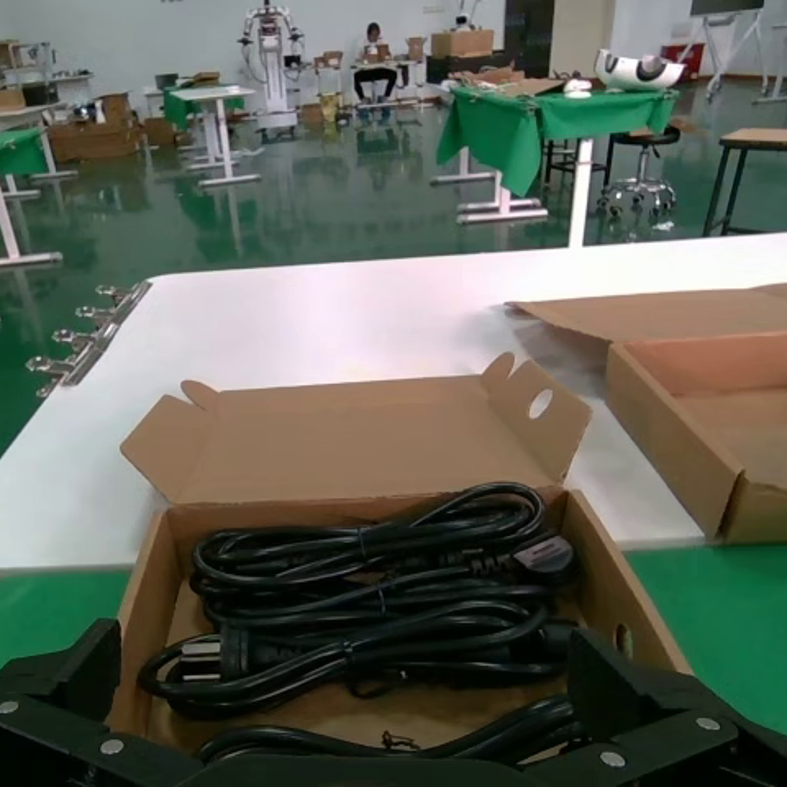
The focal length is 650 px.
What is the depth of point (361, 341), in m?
0.69
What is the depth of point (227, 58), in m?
6.33
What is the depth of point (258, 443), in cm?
47.9
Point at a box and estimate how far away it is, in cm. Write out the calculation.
Location: (461, 41)
Endpoints: (432, 43), (494, 43)
Span in the image = 494 - 432 = 62 px
Actual span ≈ 48.1 cm
Depth = focal length * actual span / span in the image = 650 * 48.1 / 62 = 504.3 cm
